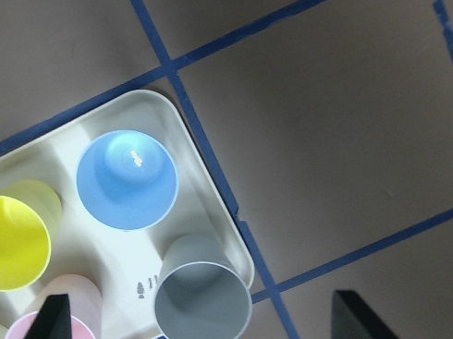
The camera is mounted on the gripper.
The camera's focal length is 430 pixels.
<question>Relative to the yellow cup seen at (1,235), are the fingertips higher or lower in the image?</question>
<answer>The fingertips are lower in the image.</answer>
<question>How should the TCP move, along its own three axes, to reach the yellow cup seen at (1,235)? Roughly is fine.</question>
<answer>It's 15 centimetres to the left, 4 centimetres down and 20 centimetres forward.</answer>
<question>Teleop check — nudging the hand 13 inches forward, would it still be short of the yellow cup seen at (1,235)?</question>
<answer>no</answer>
